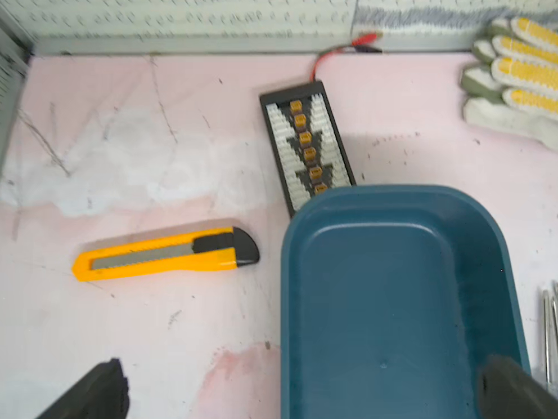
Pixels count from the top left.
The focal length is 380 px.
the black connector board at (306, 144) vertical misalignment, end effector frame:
down: 5.7 cm
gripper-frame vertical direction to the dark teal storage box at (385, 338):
down
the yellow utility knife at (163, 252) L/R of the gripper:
left
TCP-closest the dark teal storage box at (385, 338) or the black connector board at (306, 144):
the dark teal storage box
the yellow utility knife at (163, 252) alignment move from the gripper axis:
left: 12.4 cm, down: 12.2 cm
